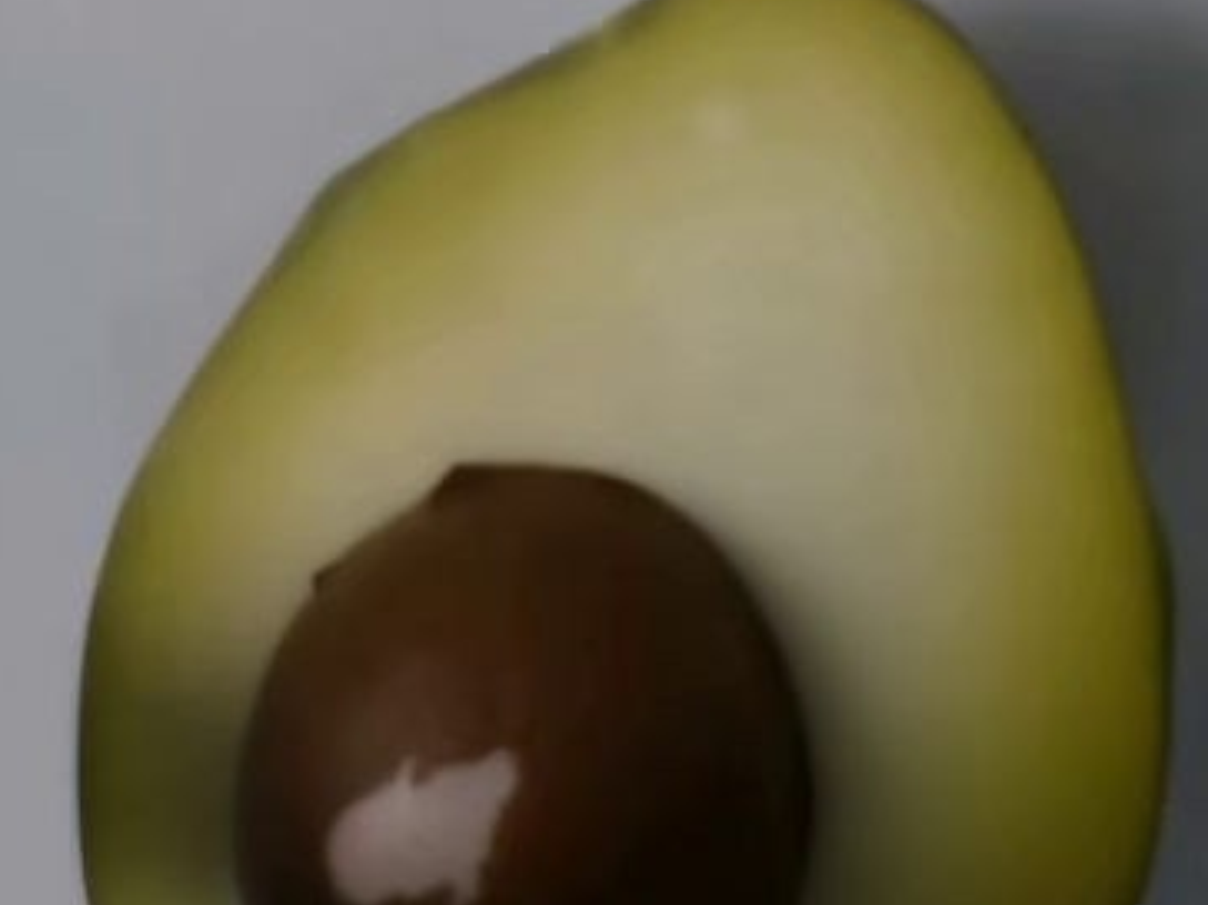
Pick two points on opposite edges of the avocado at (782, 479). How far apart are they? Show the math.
Physical size ≈ 5.6 cm
Opposite edges: (138, 479), (1139, 479)
Size in the image = 1139 - 138 = 1001 px
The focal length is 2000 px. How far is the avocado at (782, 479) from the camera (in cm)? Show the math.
Depth = focal length * physical size / size in the image = 2000 * 5.6 / 1001 = 11.2 cm
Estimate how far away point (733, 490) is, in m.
0.106
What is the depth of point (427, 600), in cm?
10.3
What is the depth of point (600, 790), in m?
0.099
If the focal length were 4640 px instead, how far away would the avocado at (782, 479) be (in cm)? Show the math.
Depth = focal length * physical size / size in the image = 4640 * 5.6 / 1001 = 26.0 cm
